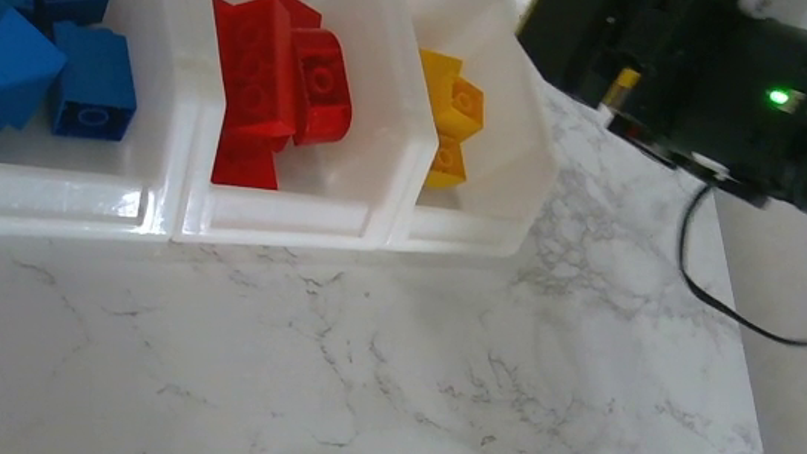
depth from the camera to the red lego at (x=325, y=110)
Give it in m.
approx. 0.316 meters
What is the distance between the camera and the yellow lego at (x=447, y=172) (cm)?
approx. 39.4 centimeters
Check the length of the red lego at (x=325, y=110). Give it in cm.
approx. 5.9 centimeters
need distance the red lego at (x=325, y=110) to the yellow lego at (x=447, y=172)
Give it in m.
approx. 0.112 meters
